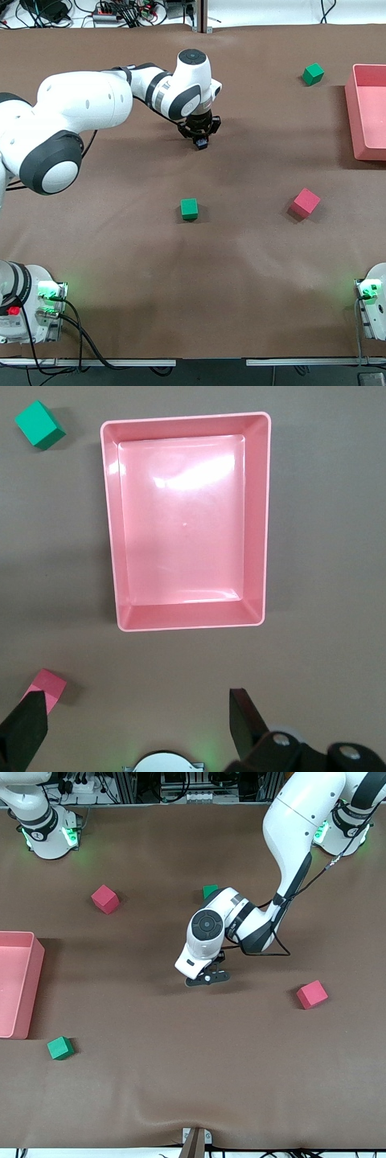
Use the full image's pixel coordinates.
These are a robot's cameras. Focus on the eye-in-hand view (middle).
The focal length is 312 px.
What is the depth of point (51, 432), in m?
0.483
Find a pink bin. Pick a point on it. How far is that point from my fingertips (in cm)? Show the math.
Where the fingertips would meet: pixel (138, 693), depth ≈ 16.4 cm
Pink bin: pixel (113, 524), depth ≈ 49.0 cm
Forward = object depth − fingertip depth = 49.0 − 16.4 = 32.6 cm
Right of the fingertips ≈ -6.0 cm
Down from the fingertips ≈ -14.8 cm
Straight-line distance = √(forward² + right² + down²) = √(32.6² + (-6.0)² + (-14.8)²) = 36.3 cm
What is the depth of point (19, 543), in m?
0.578
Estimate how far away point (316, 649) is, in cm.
62.6
